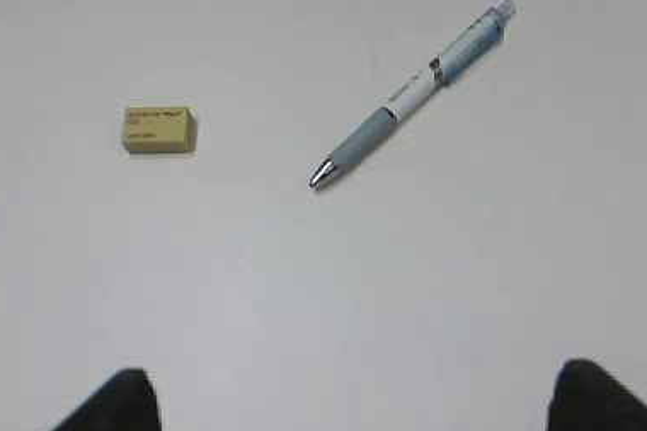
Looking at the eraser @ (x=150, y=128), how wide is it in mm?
22 mm.
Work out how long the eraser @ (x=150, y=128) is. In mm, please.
34 mm.
